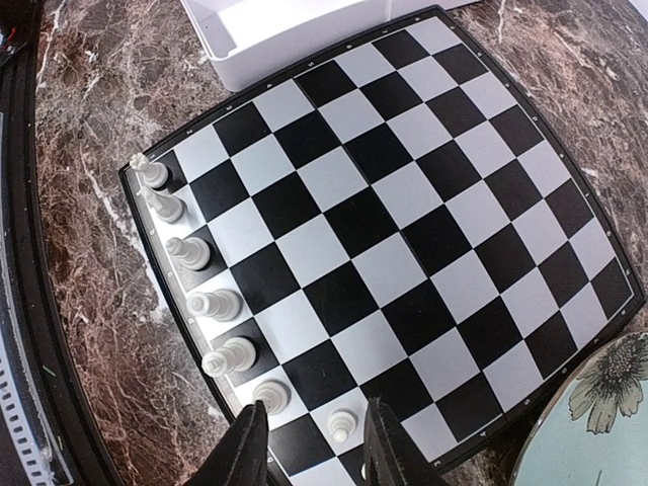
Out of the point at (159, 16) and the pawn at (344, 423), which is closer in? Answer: pawn at (344, 423)
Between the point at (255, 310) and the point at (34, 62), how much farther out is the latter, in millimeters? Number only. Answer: 98
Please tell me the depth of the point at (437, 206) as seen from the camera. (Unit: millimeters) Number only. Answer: 193
